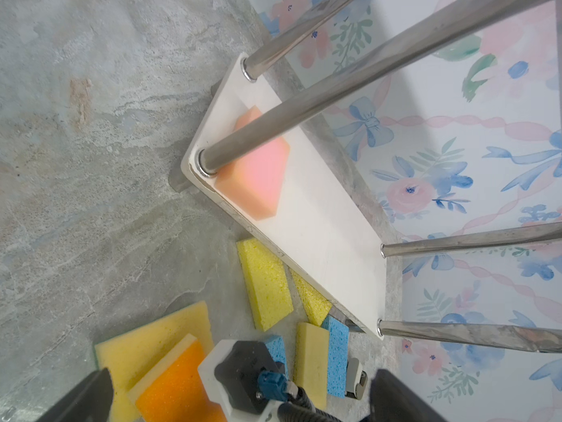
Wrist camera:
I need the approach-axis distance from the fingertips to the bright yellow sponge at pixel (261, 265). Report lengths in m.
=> 0.260 metres
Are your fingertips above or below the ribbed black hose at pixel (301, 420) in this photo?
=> above
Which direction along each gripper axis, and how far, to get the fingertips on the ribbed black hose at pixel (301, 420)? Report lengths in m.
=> 0.042 metres to the right, then 0.109 metres down, then 0.049 metres forward
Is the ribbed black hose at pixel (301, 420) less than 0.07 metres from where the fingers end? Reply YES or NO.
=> NO
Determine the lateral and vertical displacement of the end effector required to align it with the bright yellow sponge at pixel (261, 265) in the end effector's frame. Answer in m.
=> 0.029 metres to the right, then 0.132 metres down
